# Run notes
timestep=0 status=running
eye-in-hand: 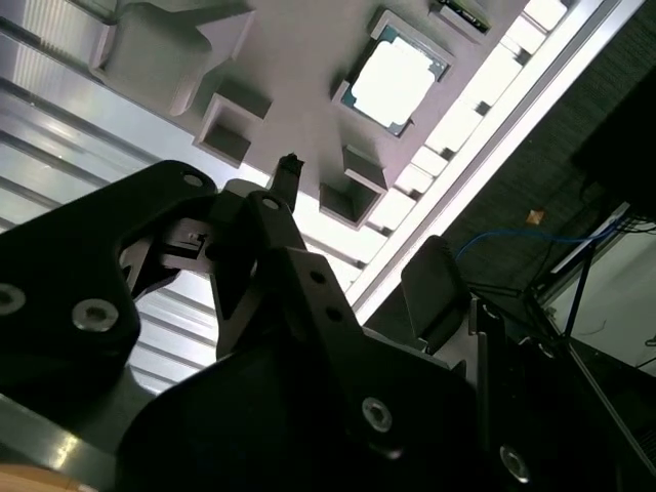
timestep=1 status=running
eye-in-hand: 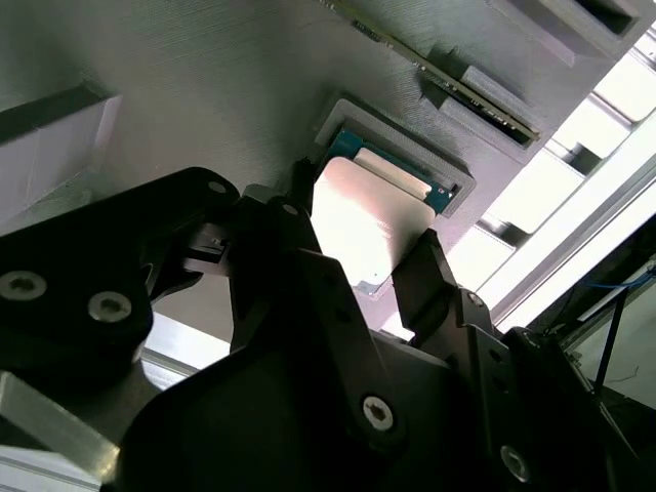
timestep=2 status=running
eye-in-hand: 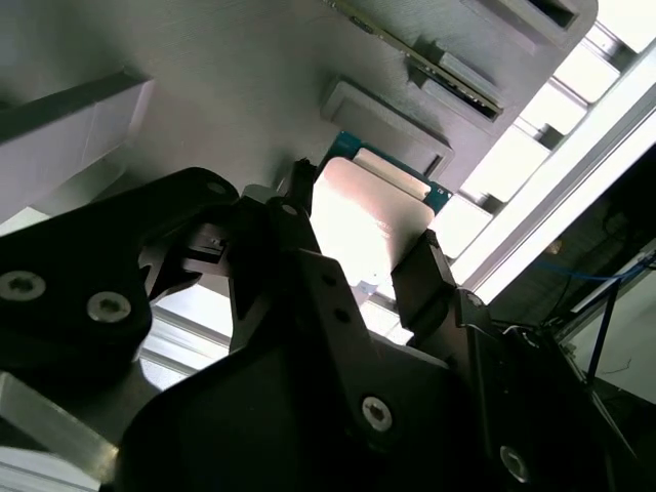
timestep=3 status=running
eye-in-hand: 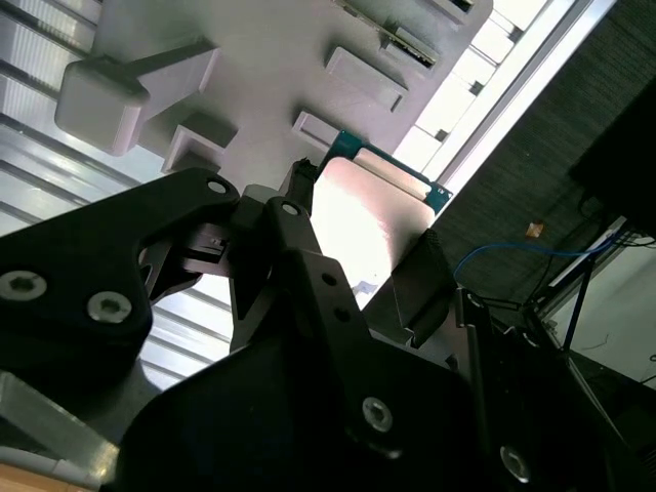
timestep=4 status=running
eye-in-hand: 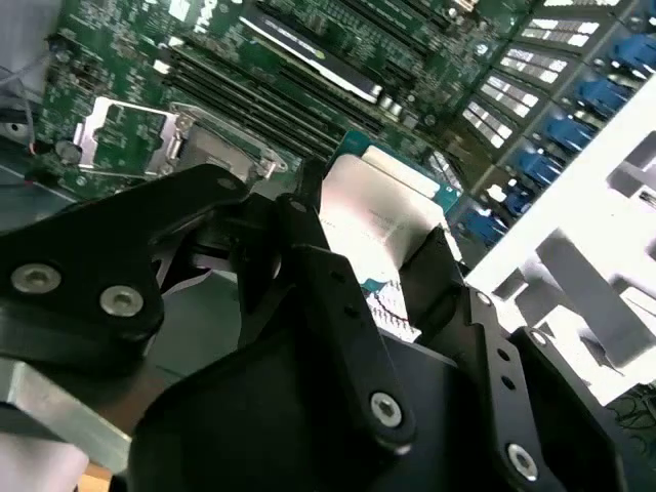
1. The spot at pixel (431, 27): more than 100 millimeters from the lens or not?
yes
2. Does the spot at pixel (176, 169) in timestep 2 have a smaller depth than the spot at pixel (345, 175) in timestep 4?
no
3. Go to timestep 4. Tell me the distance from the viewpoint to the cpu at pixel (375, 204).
about 144 millimeters
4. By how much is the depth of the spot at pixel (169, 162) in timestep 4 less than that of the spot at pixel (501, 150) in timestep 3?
754 millimeters
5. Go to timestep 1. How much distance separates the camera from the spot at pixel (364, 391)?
about 65 millimeters
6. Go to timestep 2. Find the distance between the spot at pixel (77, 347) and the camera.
about 58 millimeters
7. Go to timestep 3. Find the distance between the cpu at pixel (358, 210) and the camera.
about 144 millimeters
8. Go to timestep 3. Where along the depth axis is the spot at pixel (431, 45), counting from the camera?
about 263 millimeters
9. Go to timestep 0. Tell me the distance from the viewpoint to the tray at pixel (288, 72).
about 265 millimeters
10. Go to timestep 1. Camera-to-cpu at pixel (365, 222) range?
about 142 millimeters
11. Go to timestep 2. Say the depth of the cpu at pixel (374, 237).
about 147 millimeters
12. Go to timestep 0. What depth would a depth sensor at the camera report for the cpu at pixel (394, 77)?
about 254 millimeters
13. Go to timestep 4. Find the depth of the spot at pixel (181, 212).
about 92 millimeters
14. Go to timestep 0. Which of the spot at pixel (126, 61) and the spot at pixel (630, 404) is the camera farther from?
the spot at pixel (630, 404)
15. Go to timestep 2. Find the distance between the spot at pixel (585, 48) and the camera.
about 162 millimeters
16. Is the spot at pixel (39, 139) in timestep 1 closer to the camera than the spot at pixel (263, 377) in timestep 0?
no
